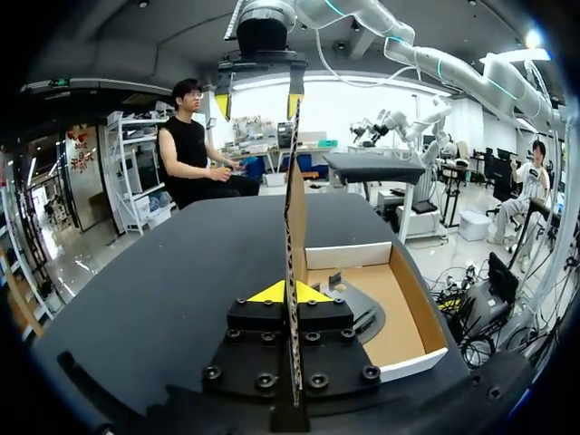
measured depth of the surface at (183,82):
0.827 m.
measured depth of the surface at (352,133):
4.347 m.
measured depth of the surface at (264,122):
4.483 m.
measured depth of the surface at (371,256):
0.258 m.
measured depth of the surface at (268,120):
4.452 m.
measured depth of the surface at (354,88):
3.928 m.
